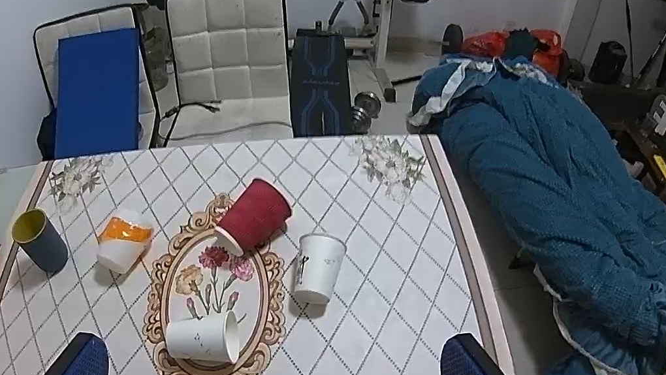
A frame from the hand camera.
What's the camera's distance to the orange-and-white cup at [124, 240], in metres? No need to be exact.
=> 0.62 metres
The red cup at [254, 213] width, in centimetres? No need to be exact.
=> 8 centimetres
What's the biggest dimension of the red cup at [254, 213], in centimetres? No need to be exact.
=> 13 centimetres
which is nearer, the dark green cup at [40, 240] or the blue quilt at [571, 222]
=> the dark green cup
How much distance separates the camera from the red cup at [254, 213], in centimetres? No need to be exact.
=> 63 centimetres
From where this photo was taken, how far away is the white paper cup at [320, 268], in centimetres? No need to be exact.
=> 58 centimetres
